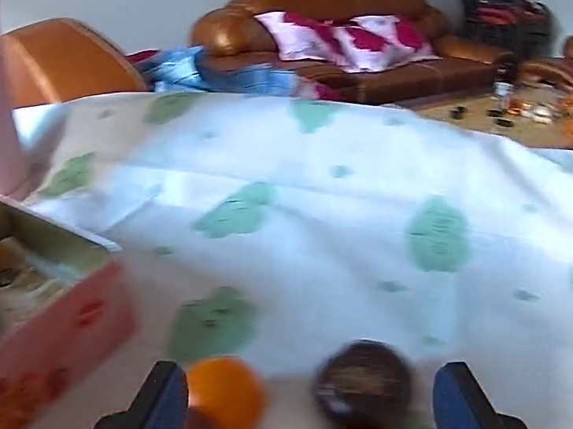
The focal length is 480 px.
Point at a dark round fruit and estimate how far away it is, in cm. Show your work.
Pixel: (366, 396)
Endpoints: (314, 380), (412, 393)
Apparent size = sqrt((412 - 314)^2 + (393 - 380)^2) = 99 px
Physical size: about 4.2 cm
Depth = focal length * physical size / apparent size = 480 * 4.2 / 99 = 20.4 cm
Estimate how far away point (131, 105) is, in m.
0.423
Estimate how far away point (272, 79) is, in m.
1.544
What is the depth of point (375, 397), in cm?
18.8
